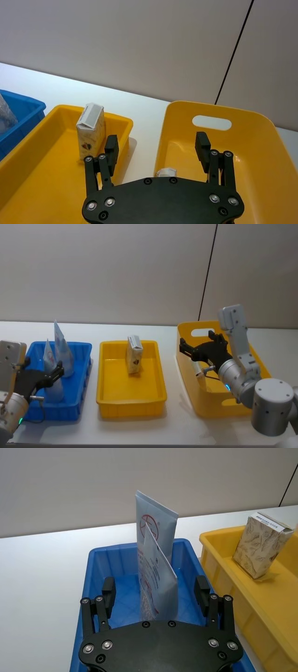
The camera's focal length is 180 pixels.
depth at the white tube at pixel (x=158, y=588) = 0.167 metres
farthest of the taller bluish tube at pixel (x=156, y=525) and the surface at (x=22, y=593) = the surface at (x=22, y=593)
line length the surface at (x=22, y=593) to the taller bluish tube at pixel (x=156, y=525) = 0.295 metres
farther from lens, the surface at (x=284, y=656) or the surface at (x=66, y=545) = the surface at (x=66, y=545)
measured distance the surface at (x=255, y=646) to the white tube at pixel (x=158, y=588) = 0.190 metres
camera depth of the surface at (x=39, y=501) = 0.417 metres
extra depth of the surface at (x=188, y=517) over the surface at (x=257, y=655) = 0.297 metres
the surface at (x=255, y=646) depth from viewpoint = 0.253 metres
